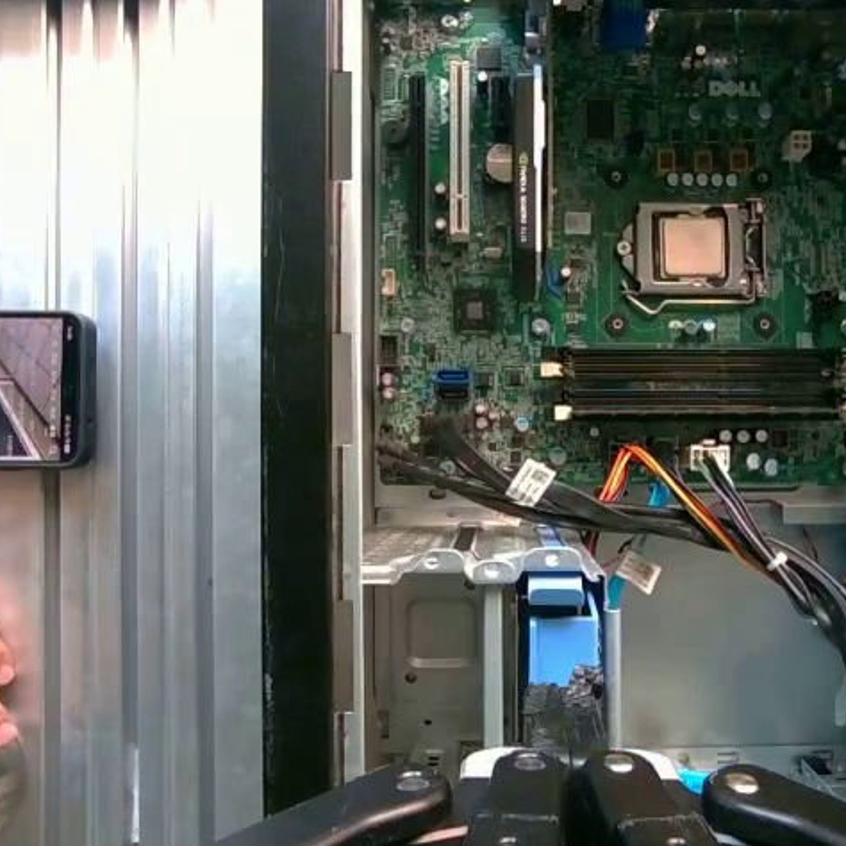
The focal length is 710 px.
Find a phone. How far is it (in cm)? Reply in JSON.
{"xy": [20, 366], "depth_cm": 35.2}
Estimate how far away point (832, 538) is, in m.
0.366
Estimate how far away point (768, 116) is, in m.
0.352
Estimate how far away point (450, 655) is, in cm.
36.5
